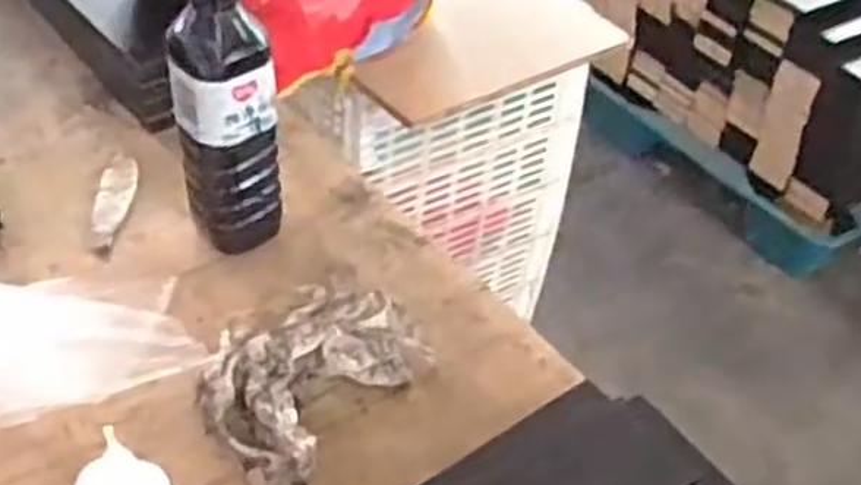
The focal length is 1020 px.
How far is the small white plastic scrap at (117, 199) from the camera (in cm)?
77.3
